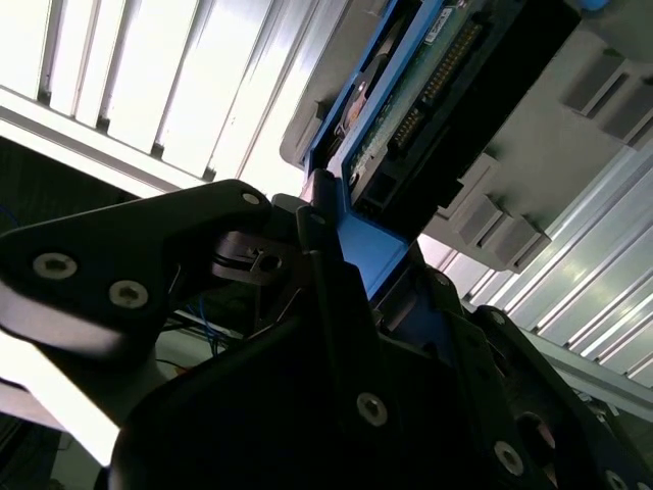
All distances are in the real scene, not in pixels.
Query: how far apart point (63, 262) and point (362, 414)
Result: 57 millimetres
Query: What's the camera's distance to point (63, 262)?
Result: 69 millimetres
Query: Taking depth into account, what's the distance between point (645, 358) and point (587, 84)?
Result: 291 millimetres
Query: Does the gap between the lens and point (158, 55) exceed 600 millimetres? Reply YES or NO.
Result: NO
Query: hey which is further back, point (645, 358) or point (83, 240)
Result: Point (645, 358)
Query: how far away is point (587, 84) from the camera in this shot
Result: 249 millimetres
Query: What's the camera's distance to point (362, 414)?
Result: 65 millimetres
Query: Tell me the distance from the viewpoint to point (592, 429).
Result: 91 millimetres
